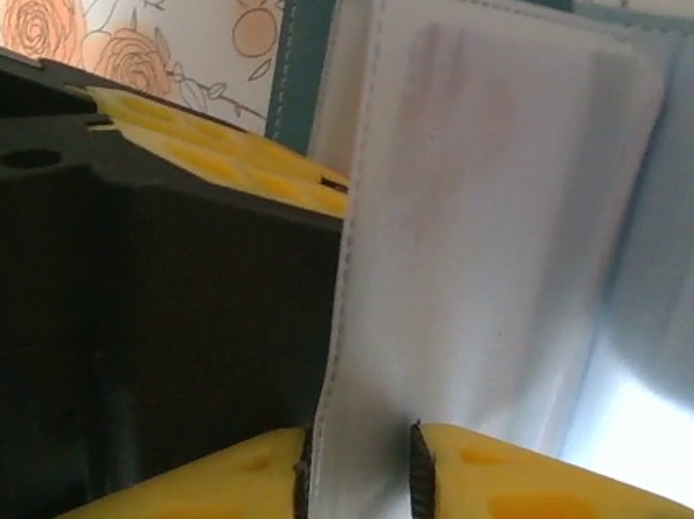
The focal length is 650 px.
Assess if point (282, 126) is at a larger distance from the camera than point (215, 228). yes
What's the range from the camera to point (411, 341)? The depth at point (411, 341) is 89 mm.
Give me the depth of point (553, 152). From the lens, point (553, 152) is about 91 mm away.
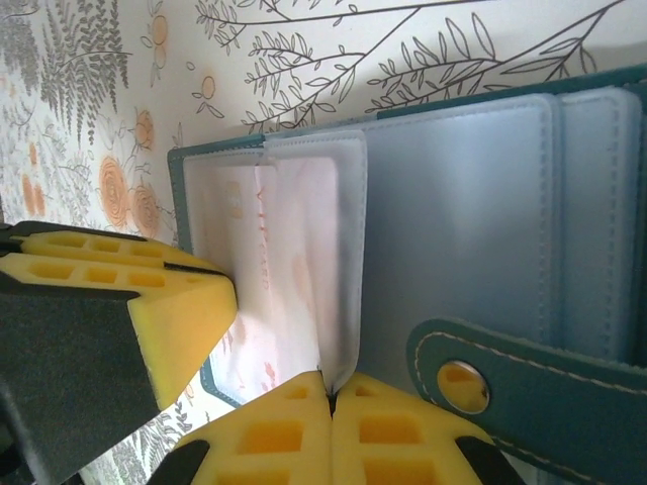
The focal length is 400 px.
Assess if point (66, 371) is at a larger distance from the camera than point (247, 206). no
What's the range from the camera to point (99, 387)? The depth at point (99, 387) is 101 mm.
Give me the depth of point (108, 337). From the lens, point (108, 337) is about 98 mm away.
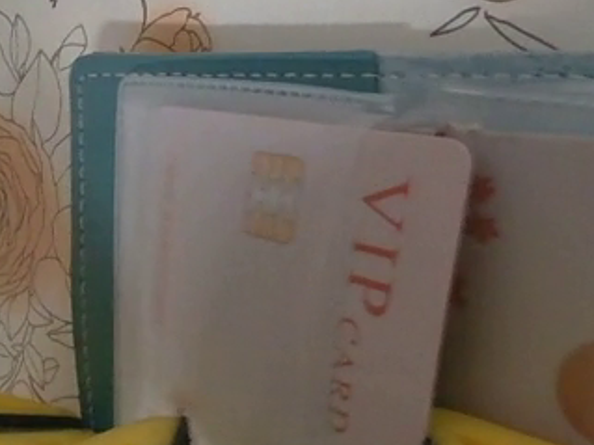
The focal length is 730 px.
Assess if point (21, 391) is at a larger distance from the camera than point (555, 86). yes
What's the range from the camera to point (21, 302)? The depth at point (21, 302) is 150 mm.
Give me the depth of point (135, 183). From the lens, point (135, 183) is about 118 mm away.
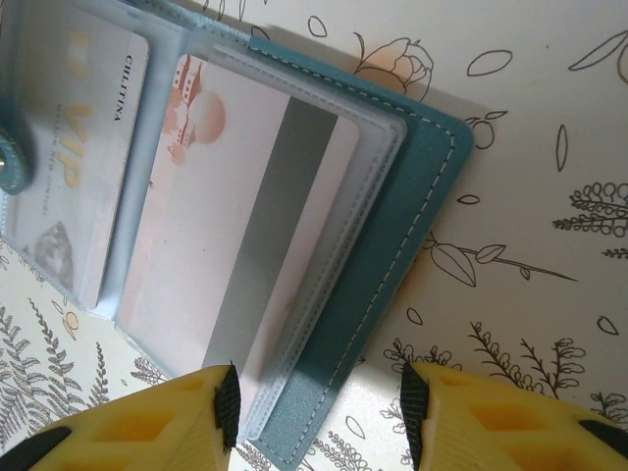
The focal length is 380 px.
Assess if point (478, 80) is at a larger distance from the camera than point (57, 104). no
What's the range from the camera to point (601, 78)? The depth at point (601, 78) is 69 mm.
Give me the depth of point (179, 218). From the lens, point (179, 218) is about 104 mm away.
